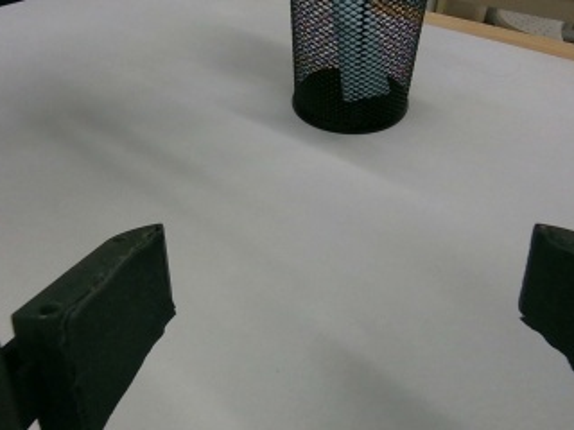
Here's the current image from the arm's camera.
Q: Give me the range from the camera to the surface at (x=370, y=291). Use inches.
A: It's roughly 6.7 in from the lens.
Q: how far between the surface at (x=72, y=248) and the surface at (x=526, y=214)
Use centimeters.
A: Roughly 23.3 cm in a straight line.
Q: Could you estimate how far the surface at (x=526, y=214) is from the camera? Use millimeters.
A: 197 mm, roughly.
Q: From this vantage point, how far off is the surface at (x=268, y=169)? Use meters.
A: I'd estimate 0.235 m.
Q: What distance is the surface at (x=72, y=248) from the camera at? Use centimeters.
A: I'd say 19.9 cm.
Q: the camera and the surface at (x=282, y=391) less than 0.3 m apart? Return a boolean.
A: true
